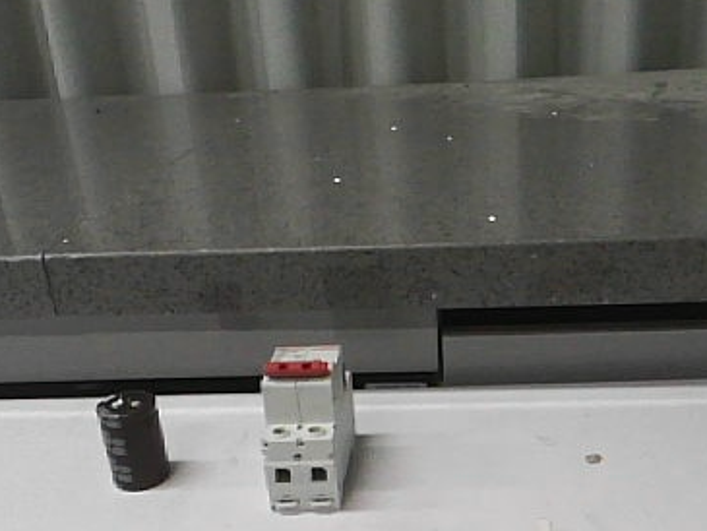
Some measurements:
What's the real length of the black cylinder, longest dimension, in centimetres? Answer in JSON.
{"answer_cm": 5.3}
